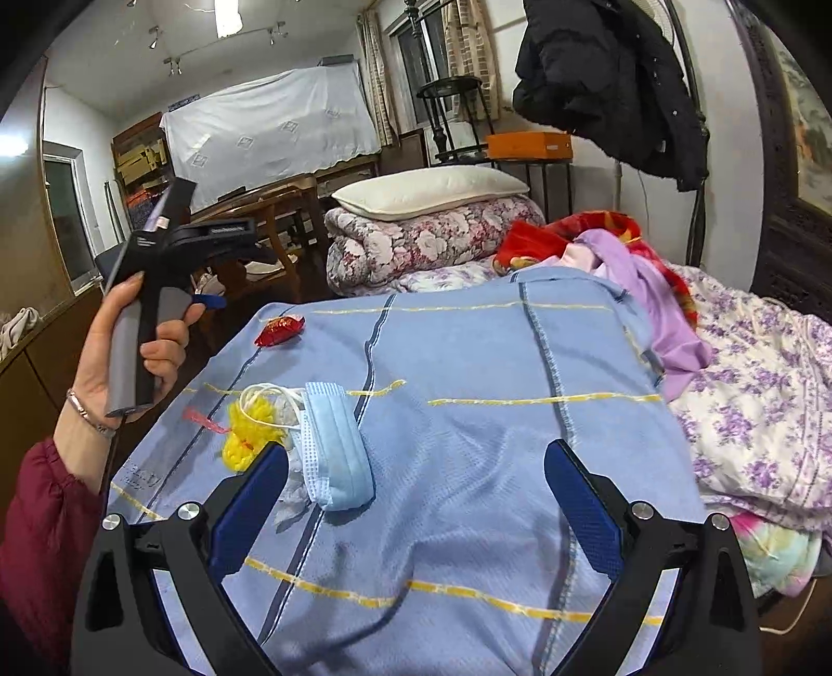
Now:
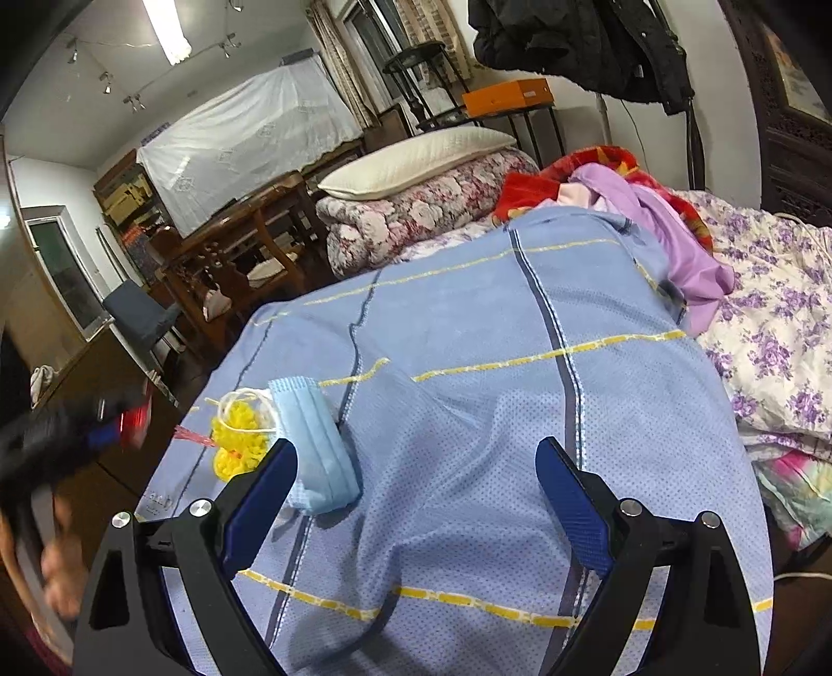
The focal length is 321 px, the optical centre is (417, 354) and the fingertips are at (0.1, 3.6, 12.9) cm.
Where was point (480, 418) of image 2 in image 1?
[487, 444]
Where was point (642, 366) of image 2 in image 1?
[622, 420]
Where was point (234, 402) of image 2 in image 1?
[259, 394]
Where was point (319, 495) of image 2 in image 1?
[341, 493]
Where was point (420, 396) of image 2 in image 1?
[433, 418]
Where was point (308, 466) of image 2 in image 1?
[335, 466]
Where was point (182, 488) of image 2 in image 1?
[172, 465]
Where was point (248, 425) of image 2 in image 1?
[265, 418]
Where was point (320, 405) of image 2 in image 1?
[348, 412]
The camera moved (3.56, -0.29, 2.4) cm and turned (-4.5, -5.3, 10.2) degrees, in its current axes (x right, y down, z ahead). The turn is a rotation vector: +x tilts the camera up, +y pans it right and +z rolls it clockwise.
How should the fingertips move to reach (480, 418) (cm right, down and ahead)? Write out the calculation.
In image 1: (487, 444)
Lens distortion: small
With the camera's turn undone = (487, 444) rotated by (4.5, 5.3, -10.2) degrees = (530, 403)
Disparity in x = 530 - 480 = 50 px
Pixels from centre = 530 - 417 = 113 px
Depth = (focal length * move right - pixels from centre * move ahead) / disparity = (321 * 3.56 - 113 * 2.4) / 50 = (1142.76 - 271.2) / 50 = 871.56 / 50 = 17.4 cm
Right of the camera = (x - centre x) * depth / focal length = (480 - 417) * 17.4 / 321 = 3.4 cm
Down from the camera = (y - centre y) * depth / focal length = (418 - 354) * 17.4 / 321 = 3.5 cm
From the fingertips = (right, down, depth) - fingertips = (3.4, 3.5, 17.4) - (0.1, 3.6, 12.9) = (3.3, -0.1, 4.5) cm
Is that point where the fingertips would close? no
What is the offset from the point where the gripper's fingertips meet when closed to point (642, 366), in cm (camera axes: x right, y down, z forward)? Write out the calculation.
In image 1: (622, 420)
Lens distortion: too large to triangulate
Depth by eye ≈ 14.5 cm
Right of the camera ≈ 12.4 cm
Down from the camera ≈ 0.7 cm
From the fingertips = (right, down, depth) - fingertips = (12.4, 0.7, 14.5) - (0.1, 3.6, 12.9) = (12.3, -2.9, 1.6) cm
Is that point where the fingertips would close? no
